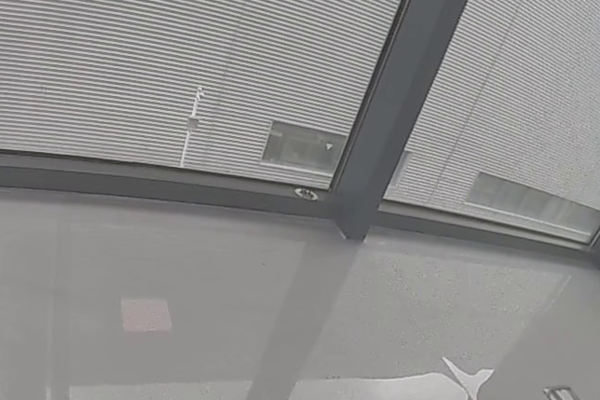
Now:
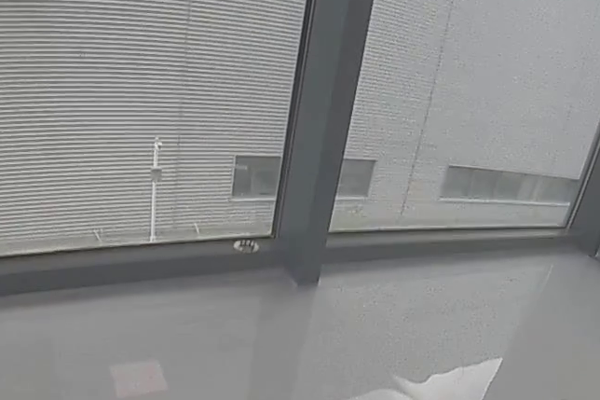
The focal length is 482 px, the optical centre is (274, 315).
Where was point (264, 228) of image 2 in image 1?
[321, 182]
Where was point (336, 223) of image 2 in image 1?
[390, 192]
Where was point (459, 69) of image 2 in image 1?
[525, 76]
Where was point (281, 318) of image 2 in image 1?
[330, 263]
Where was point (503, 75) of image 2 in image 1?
[562, 90]
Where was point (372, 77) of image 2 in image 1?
[447, 67]
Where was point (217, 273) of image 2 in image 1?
[275, 214]
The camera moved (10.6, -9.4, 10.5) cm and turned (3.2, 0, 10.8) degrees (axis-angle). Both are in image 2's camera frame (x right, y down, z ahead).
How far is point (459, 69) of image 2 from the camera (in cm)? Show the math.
Same point in image 1: (525, 76)
Lens distortion: too large to triangulate
Depth by eye ≈ 129.9 cm
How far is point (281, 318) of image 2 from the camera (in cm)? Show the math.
Same point in image 1: (330, 263)
Lens distortion: small
With the camera's turn undone = (330, 263) rotated by (-3.2, 0, -10.8) degrees = (322, 280)
Shift in x = 322 − 281 = 41 px
Pixels from centre = 322 − 274 = 48 px
Depth = (focal length × move right − pixels from centre × move ahead) / shift = (482 × 10.6 − 48 × 10.5) / 41 = (5109.2 − 504) / 41 = 4605.2 / 41 = 112.3 cm
